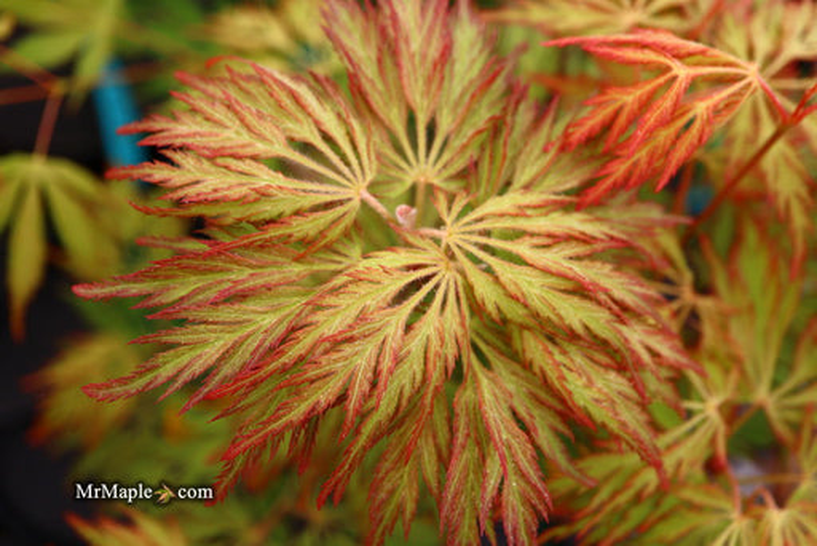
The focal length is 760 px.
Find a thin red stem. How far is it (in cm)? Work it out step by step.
Pixel: (48, 123)
Opposite edges: (39, 154), (56, 93)
Apparent span = √((56 − 39)² + (154 − 93)²) = 63 px
Real span ≈ 2.0 cm
Distance from the camera = focal length × real span / apparent span = 760 × 2.0 / 63 = 24.1 cm
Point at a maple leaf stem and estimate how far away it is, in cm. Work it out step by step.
Pixel: (738, 178)
Opposite edges: (683, 240), (787, 122)
Apparent span = √((787 − 683)² + (240 − 122)²) = 157 px
Real span ≈ 3.6 cm
Distance from the camera = focal length × real span / apparent span = 760 × 3.6 / 157 = 17.4 cm
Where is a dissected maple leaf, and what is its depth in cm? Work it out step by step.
Pixel: (659, 106)
Opposite edges: (567, 147), (736, 58)
Apparent span = √((736 − 567)² + (147 − 58)²) = 191 px
Real span ≈ 3.7 cm
Distance from the camera = focal length × real span / apparent span = 760 × 3.7 / 191 = 14.7 cm
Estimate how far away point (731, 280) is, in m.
0.195
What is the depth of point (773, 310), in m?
0.191
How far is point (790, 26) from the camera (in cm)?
17.8
